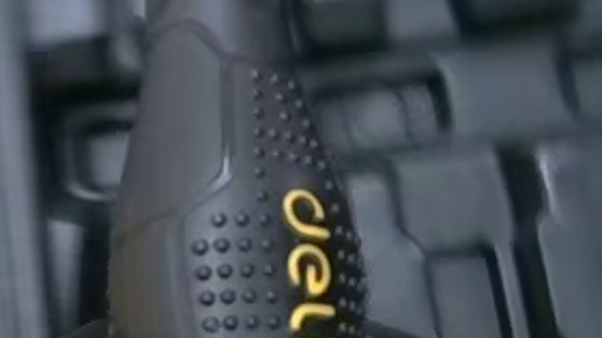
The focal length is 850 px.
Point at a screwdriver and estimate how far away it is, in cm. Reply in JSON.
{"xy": [235, 265], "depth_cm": 8.7}
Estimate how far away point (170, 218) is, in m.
0.091
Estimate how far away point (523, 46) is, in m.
0.145
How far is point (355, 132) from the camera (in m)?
0.148
